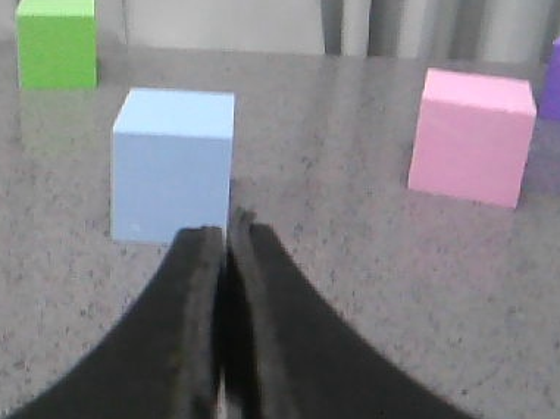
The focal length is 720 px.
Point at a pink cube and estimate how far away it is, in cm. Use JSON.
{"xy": [475, 116], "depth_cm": 41.7}
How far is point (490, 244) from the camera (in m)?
0.389
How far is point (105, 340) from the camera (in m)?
0.081
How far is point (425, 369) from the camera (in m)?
0.295
